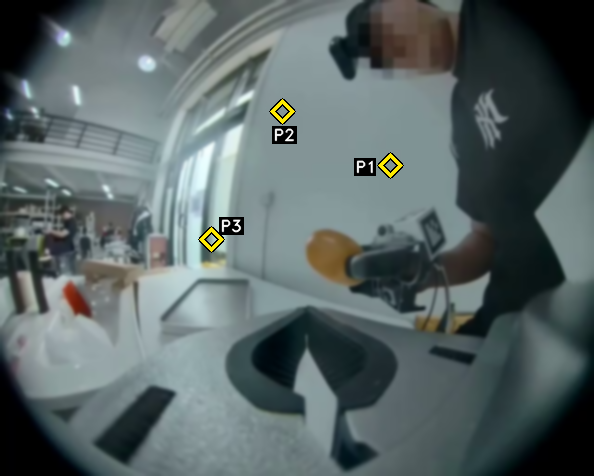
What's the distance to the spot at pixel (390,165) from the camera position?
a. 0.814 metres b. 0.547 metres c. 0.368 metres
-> b
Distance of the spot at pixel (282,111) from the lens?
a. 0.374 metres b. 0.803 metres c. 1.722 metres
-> b
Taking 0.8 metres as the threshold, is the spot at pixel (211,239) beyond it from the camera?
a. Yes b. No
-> a
